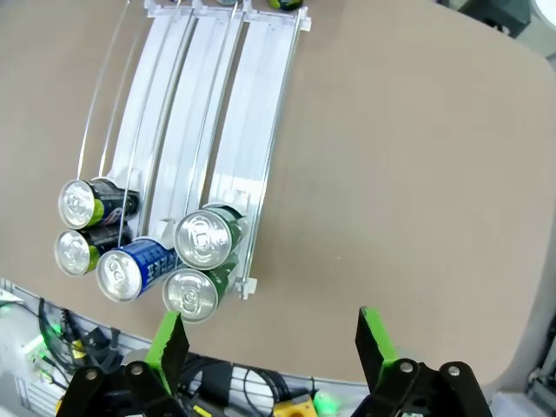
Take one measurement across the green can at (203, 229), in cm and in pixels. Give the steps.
Physical size ≈ 5.0 cm
Edges: (188, 214), (229, 255)
Size in pixels = sqrt((229 - 188)^2 + (255 - 214)^2) = 58 px
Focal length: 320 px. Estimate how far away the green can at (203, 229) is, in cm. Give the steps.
Depth = focal length * physical size / size in pixels = 320 * 5.0 / 58 = 27.6 cm
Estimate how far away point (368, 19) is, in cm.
37.8
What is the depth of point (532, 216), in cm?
39.2
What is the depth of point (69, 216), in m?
0.283
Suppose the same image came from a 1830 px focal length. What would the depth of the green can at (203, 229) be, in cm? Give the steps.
Depth = focal length * physical size / size in pixels = 1830 * 5.0 / 58 = 157.8 cm
